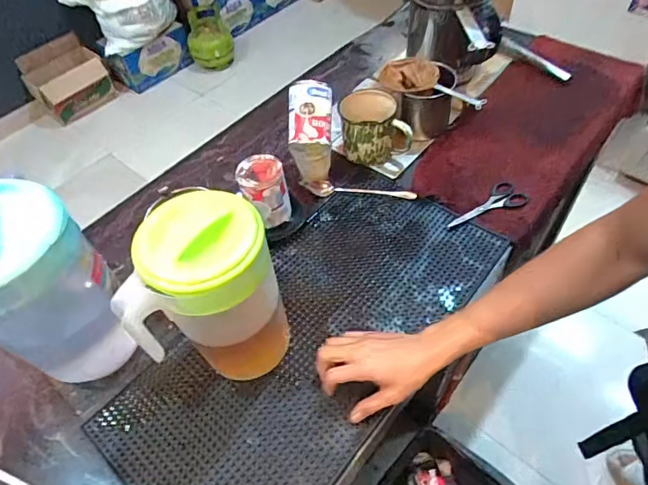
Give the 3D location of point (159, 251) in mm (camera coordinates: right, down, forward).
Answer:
(-158, 9, 433)

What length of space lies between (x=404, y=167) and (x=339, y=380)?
1.456 feet

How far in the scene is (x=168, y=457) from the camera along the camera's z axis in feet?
1.85

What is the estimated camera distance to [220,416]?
58.8 cm

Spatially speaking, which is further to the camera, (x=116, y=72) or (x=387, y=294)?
(x=116, y=72)

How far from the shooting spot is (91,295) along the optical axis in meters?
0.58

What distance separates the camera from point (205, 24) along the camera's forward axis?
2.58m

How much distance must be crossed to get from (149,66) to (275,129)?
1992 mm

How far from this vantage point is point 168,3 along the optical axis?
232.5 centimetres

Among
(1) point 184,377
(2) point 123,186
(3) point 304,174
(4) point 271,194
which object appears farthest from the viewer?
(2) point 123,186

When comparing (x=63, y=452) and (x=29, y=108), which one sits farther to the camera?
(x=29, y=108)

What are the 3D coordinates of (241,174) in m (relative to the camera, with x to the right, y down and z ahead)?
(-0.130, -0.109, 0.712)

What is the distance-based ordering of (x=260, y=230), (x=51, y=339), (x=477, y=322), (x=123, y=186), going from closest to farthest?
(x=260, y=230) → (x=477, y=322) → (x=51, y=339) → (x=123, y=186)

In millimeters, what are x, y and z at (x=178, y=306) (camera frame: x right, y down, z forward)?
(-141, 63, 440)

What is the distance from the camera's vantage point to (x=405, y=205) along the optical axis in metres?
0.77

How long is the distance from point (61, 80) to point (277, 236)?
216.7 centimetres

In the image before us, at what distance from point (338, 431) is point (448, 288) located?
26.2cm

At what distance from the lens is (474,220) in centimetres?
73.5

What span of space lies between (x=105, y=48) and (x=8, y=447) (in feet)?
7.51

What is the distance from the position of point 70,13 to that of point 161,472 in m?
2.35

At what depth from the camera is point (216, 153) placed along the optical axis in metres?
0.91

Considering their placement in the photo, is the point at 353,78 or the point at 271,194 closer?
the point at 271,194

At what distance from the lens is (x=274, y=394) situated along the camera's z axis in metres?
0.59
